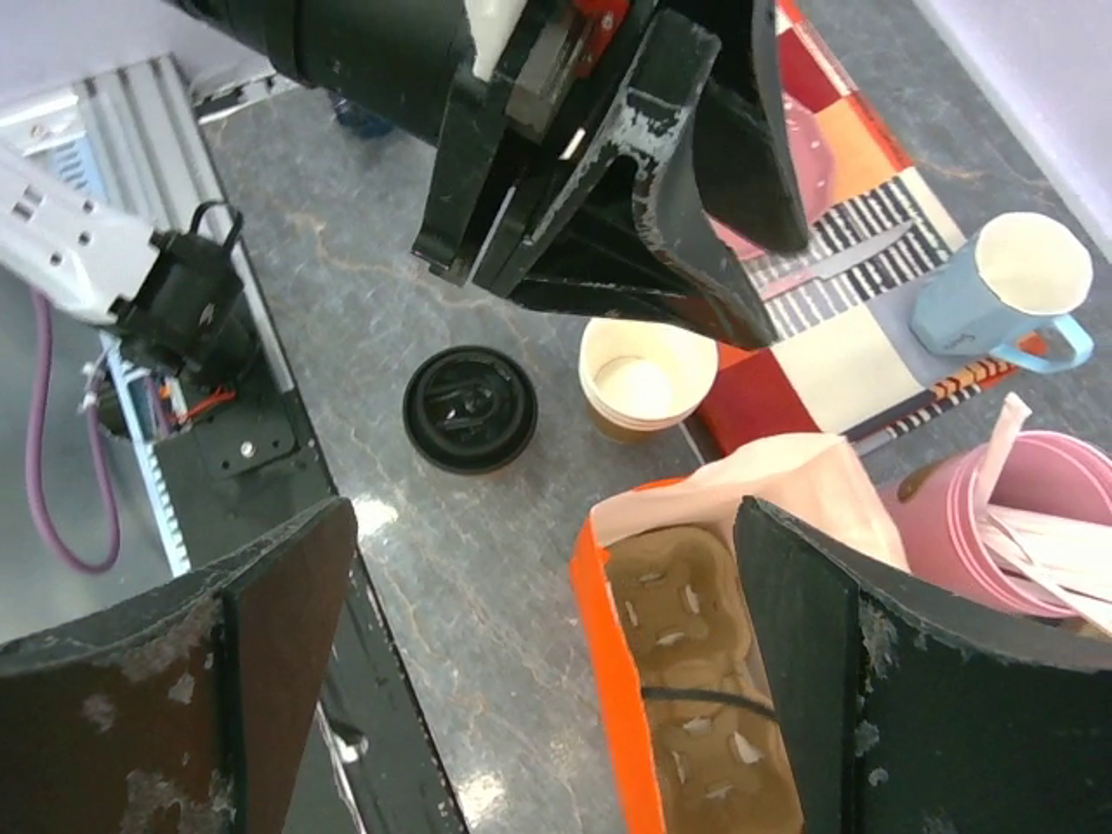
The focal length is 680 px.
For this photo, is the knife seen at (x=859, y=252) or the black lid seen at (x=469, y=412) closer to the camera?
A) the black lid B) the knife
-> A
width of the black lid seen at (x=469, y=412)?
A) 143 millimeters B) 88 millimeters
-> B
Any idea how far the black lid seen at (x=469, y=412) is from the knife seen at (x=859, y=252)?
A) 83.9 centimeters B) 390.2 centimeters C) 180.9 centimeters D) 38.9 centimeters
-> D
